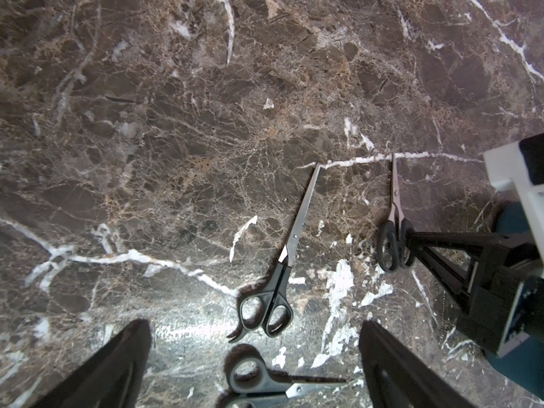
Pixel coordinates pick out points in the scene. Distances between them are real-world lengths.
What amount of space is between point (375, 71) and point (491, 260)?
185mm

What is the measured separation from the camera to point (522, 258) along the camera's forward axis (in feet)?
0.63

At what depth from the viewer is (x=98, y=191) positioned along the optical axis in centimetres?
14.8

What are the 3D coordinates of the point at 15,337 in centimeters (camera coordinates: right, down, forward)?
(-16.5, 8.0, 13.4)

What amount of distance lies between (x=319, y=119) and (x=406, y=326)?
24.5 cm

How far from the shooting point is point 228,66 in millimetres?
180

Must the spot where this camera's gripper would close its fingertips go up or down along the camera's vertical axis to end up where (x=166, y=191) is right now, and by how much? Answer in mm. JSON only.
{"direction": "up", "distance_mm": 59}

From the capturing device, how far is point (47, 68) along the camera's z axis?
0.13 meters

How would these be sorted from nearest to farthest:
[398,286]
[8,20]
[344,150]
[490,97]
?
[8,20] → [344,150] → [398,286] → [490,97]

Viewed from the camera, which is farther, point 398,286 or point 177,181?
point 398,286

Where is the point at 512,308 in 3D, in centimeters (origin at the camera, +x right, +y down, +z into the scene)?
(16.4, 6.8, 17.2)

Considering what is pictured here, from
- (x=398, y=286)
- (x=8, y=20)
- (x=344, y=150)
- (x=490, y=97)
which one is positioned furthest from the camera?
(x=490, y=97)

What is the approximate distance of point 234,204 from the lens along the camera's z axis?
18.8cm

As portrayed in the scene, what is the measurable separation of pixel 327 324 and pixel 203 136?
204 mm

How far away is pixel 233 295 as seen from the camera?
7.57 inches

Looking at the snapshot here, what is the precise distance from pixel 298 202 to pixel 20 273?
0.20 metres

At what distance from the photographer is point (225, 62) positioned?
179mm

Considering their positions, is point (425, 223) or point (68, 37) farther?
point (425, 223)

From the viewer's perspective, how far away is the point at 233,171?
18.6cm

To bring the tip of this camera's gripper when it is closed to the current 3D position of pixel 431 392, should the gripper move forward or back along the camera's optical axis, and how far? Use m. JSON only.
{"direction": "back", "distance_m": 0.030}

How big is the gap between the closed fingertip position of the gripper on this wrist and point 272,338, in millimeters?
133

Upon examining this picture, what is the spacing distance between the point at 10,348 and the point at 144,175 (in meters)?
0.13

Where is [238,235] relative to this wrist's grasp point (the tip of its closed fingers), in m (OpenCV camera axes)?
(-0.022, -0.026, 0.096)

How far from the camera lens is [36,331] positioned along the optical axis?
0.453ft

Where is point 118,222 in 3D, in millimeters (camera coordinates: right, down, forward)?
(-109, 12, 154)

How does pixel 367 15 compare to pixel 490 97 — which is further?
pixel 490 97

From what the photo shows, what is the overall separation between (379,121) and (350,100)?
0.04m
